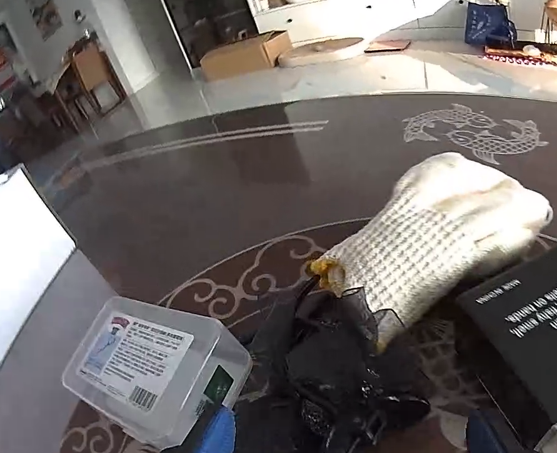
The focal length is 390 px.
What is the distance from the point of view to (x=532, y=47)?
146.5 centimetres

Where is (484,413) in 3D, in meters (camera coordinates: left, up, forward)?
(-0.056, -0.049, 0.085)

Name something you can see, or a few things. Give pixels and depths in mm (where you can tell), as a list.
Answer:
- clear plastic box [152,366]
- white knitted work glove [445,241]: 138 mm

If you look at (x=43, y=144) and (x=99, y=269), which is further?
(x=43, y=144)

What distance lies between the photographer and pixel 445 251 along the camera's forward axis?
0.14 m

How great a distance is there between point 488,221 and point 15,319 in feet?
1.18

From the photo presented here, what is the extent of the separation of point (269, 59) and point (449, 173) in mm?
2592

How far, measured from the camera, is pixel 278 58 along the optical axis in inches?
98.56

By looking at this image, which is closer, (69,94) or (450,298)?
(450,298)

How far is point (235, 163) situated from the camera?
333 millimetres

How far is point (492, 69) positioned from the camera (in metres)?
1.58

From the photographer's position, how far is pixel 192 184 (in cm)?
33.2

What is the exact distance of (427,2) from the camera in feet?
6.70

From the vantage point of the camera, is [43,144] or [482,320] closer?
[482,320]

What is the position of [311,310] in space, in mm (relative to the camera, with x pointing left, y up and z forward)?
(-13, -33, 150)

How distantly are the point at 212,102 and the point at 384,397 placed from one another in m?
2.48

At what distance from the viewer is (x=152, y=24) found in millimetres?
3827

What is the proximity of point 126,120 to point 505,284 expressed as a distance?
11.265 ft
